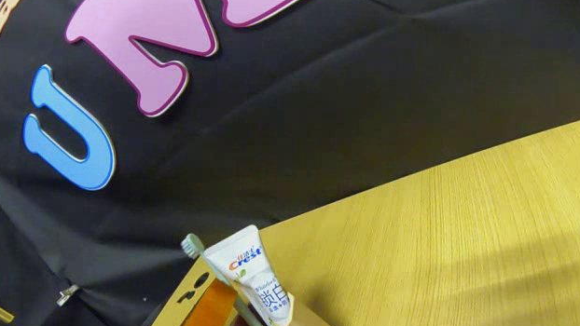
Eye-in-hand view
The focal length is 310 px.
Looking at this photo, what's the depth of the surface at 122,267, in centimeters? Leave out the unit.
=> 82.4
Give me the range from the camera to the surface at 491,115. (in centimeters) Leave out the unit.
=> 34.9
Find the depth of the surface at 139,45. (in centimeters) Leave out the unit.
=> 38.6
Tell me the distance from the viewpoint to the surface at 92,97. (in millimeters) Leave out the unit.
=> 459
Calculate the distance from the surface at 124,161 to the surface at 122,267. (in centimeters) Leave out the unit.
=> 51.5
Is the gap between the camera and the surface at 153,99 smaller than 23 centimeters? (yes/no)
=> no
